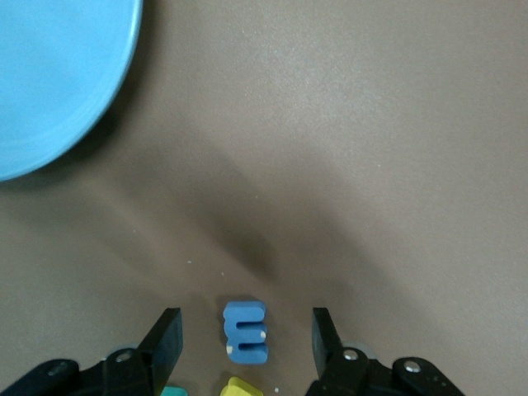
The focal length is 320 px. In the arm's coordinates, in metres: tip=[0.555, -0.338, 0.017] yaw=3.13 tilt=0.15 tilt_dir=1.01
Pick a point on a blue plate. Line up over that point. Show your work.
Blue plate: pixel (67, 49)
Where the gripper would land: (252, 296)
Error right in the image ≈ -0.092 m
Error up in the image ≈ 0.139 m
Image right, in the arm's axes = (cos(yaw), sin(yaw)) = (cos(3.13), sin(3.13)) = (-1.000, 0.012)
Image up, in the arm's axes = (-sin(yaw), cos(yaw)) = (-0.012, -1.000)
Move = error right · image right + error up · image up = -0.092 · (-1.000, 0.012) + 0.139 · (-0.012, -1.000) = (0.090, -0.140) m
New position = tip + move = (0.555, -0.338) + (0.090, -0.140) = (0.645, -0.478) m
Distance to move = √(0.090² + (-0.140)²) = 0.166 m
Lined up before the move (within 0.02 m)? 0.166 ≥ 0.02, so no
